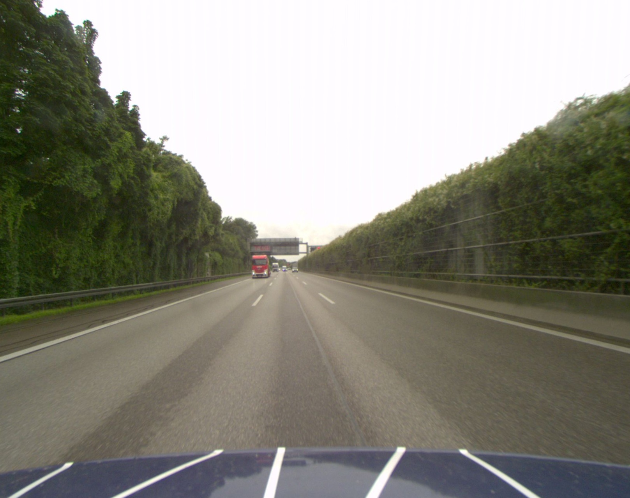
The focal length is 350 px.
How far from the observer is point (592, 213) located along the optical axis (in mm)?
8119

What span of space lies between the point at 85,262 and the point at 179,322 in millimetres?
11195

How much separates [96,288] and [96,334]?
11.5m

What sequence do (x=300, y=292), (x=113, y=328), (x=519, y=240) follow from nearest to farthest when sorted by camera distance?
(x=113, y=328) → (x=519, y=240) → (x=300, y=292)

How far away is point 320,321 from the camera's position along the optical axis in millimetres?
10445

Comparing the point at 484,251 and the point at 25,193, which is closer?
the point at 484,251

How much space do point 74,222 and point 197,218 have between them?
15.5 m

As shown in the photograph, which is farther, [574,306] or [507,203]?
[507,203]

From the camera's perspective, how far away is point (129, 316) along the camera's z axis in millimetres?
12613

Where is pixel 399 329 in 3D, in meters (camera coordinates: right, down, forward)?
(2.09, 2.05, 9.10)

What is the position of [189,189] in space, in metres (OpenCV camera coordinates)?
(-10.35, -4.76, 28.22)

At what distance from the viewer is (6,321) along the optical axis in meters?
10.8

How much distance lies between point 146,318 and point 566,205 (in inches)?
494

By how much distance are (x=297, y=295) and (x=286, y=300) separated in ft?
9.13

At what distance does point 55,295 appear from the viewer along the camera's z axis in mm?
15975

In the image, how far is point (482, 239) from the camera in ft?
43.7

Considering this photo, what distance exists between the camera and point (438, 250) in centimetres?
1683

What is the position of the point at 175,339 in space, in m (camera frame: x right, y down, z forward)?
(-3.42, 2.22, 8.22)

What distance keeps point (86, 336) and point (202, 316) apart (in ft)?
12.6

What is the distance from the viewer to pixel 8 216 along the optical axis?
12.1m

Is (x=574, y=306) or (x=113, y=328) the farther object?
(x=113, y=328)

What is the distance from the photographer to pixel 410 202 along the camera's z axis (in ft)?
64.4

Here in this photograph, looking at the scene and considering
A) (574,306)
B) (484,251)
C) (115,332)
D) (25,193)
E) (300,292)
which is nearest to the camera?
(574,306)
